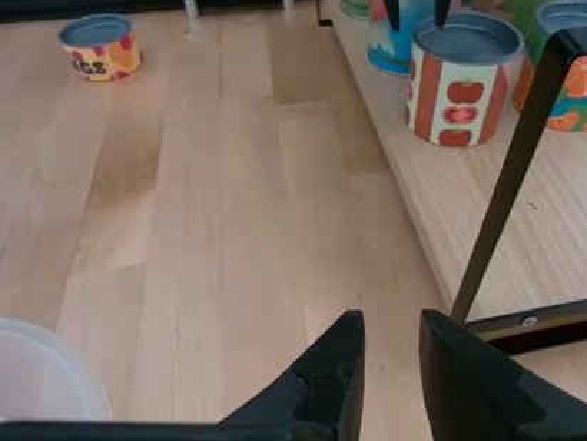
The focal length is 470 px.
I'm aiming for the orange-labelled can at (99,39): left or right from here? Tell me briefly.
The orange-labelled can at (99,39) lies to the gripper's left.
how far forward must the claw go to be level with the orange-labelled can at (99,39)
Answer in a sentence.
The forward distance from the fingertips along the gripper's pointing direction to the orange-labelled can at (99,39) is 0.349 m.
